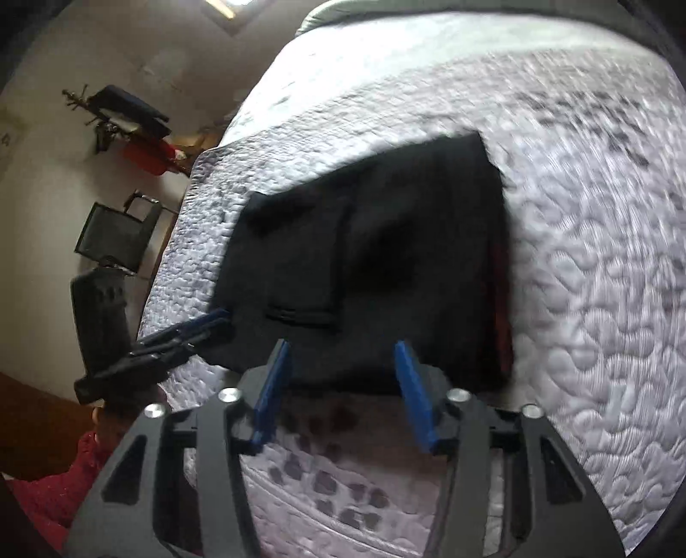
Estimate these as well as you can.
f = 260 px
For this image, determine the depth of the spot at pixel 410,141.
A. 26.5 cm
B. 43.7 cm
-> A. 26.5 cm
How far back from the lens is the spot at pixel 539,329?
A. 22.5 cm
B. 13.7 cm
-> B. 13.7 cm
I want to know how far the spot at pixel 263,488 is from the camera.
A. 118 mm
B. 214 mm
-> B. 214 mm
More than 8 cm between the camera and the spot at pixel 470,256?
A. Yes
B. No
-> A. Yes
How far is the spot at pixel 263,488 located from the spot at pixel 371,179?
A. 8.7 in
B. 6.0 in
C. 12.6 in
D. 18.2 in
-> C. 12.6 in
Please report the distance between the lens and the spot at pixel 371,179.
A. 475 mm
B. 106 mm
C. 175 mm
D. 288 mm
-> C. 175 mm
